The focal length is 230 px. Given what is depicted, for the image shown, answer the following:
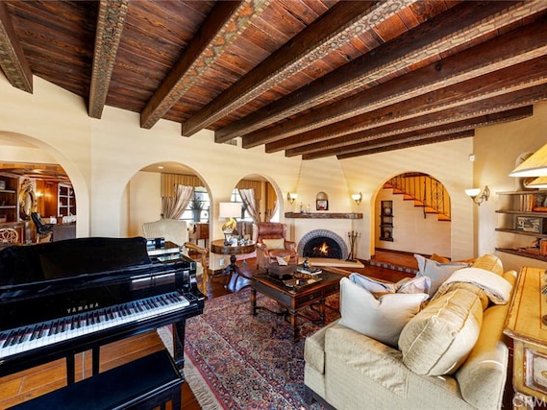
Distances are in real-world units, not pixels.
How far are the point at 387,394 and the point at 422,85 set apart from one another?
8.30 feet

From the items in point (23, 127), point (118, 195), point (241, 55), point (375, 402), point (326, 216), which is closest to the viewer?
point (375, 402)

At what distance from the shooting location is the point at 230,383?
183 cm

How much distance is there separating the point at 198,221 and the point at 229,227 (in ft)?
11.3

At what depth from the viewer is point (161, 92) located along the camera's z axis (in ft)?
8.46

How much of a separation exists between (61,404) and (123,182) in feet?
9.75

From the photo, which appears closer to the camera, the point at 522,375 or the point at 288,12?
the point at 522,375

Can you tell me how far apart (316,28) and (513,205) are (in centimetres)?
396

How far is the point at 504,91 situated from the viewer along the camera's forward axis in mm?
2287

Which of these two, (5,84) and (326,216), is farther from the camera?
(326,216)

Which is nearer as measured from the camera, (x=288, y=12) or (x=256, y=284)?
(x=288, y=12)

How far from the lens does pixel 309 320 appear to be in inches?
112

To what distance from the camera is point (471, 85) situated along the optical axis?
2393 millimetres

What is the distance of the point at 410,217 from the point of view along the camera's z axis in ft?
22.2

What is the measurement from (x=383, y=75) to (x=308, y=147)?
2968 mm

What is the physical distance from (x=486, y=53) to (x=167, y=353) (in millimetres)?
3225

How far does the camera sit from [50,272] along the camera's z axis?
1433 mm

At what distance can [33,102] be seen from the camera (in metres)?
2.60

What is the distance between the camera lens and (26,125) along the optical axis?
256 cm

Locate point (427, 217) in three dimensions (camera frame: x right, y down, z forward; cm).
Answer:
(428, 35, 646)

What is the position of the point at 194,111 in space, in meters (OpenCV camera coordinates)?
(-1.21, -1.43, 3.49)

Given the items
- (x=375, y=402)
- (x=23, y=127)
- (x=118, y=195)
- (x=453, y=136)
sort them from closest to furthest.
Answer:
(x=375, y=402) → (x=23, y=127) → (x=118, y=195) → (x=453, y=136)

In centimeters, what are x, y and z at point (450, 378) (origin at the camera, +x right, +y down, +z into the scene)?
(89, 88, 117)
